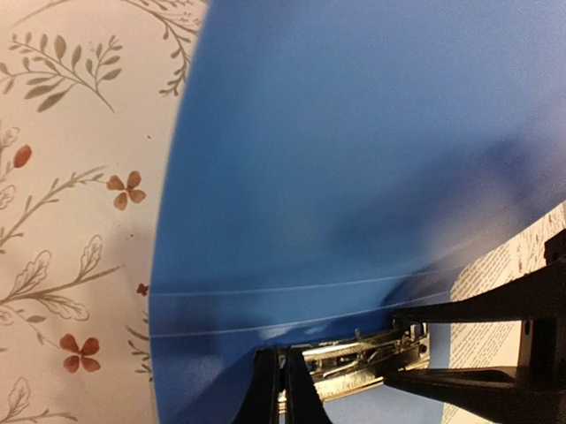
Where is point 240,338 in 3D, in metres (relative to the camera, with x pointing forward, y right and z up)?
(0.096, -0.014, -0.045)

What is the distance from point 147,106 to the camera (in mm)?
93

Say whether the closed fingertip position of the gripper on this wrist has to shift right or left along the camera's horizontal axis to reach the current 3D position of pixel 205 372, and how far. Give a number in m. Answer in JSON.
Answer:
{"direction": "left", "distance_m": 0.025}

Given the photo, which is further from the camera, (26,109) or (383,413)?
(383,413)

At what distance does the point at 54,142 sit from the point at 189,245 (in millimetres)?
57

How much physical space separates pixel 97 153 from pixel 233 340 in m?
0.077

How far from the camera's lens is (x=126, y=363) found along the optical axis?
78 millimetres

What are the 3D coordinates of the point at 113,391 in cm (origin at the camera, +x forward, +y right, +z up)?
(7.4, -5.3, -5.9)

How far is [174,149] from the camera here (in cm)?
9.5

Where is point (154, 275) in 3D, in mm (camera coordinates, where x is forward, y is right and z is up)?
(87, -39, -21)

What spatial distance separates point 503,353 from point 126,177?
0.297 metres

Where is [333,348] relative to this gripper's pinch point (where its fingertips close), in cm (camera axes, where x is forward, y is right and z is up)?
(1.3, 2.0, -0.2)

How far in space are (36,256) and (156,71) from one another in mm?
75

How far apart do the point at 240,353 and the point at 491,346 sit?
0.205m

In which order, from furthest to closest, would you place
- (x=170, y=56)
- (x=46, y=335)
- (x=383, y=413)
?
(x=383, y=413) → (x=170, y=56) → (x=46, y=335)

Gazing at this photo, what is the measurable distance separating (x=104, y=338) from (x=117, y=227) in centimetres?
3.5

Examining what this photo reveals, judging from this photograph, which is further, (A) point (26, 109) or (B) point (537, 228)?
(B) point (537, 228)

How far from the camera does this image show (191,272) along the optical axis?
0.091m

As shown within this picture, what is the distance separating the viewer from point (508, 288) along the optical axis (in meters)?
0.085

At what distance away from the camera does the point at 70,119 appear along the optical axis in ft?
0.262

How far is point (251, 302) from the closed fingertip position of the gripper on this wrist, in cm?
2.3

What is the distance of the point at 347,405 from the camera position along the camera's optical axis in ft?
0.362

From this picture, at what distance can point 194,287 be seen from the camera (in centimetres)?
9.1

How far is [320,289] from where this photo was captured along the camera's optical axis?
0.111 meters

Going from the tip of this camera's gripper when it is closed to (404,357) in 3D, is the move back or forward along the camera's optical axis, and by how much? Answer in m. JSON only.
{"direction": "forward", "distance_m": 0.027}

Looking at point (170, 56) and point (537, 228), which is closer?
point (170, 56)

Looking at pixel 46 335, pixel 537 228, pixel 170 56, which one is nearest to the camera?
pixel 46 335
